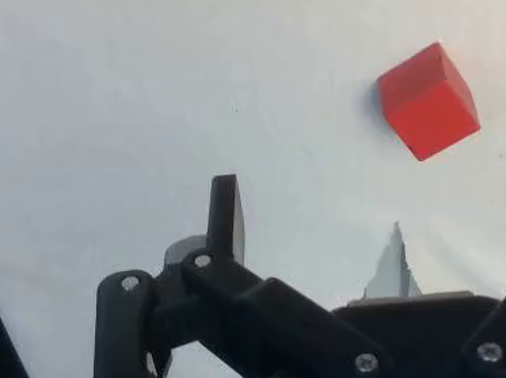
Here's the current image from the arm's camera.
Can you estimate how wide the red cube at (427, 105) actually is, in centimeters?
roughly 5.9 centimeters
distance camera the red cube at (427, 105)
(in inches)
roughly 21.7 inches
